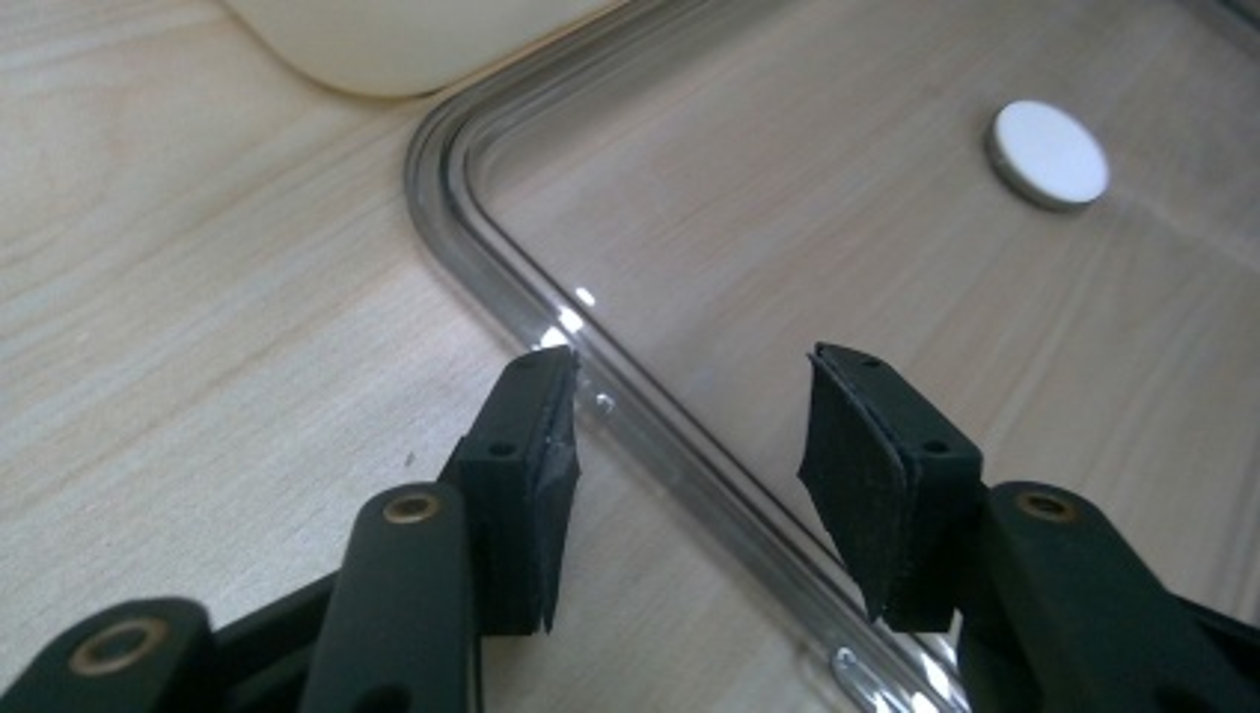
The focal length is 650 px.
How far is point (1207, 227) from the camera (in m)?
0.192
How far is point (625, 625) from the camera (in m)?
0.106
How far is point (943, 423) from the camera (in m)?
0.076
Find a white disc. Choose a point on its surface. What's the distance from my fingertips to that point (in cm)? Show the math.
Where the fingertips would meet: pixel (688, 393), depth ≈ 11.2 cm
White disc: pixel (1050, 152), depth ≈ 17.7 cm
Forward = object depth - fingertip depth = 17.7 - 11.2 = 6.5 cm
Right of the fingertips ≈ 10.6 cm
Down from the fingertips ≈ -6.3 cm
Straight-line distance = √(forward² + right² + down²) = √(6.5² + 10.6² + (-6.3)²) = 13.9 cm
